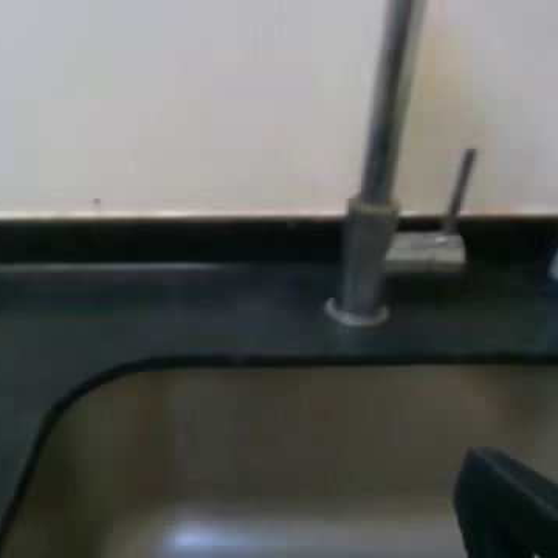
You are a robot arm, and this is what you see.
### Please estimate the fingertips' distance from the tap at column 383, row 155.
From the fingertips, the distance to the tap at column 383, row 155 comes to 36.6 centimeters.

